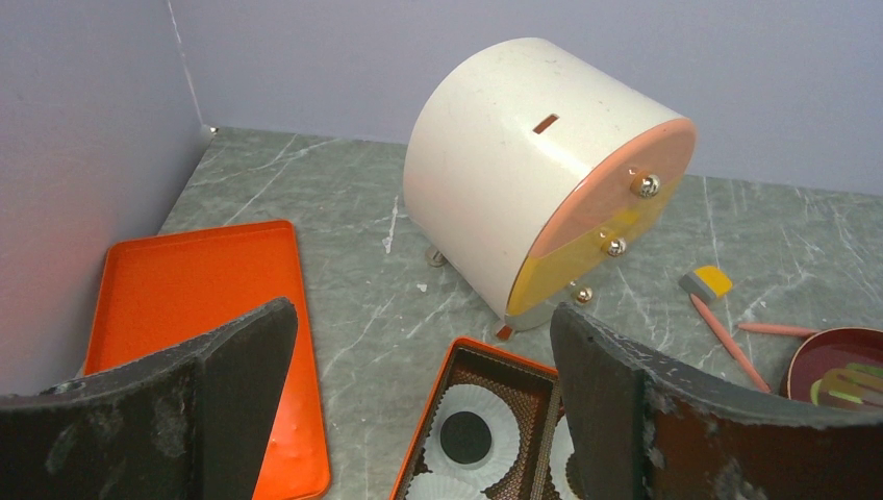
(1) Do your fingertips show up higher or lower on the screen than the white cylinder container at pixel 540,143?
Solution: lower
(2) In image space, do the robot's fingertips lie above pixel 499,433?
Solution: yes
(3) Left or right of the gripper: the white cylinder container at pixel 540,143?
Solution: right
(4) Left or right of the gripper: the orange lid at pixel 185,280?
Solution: left
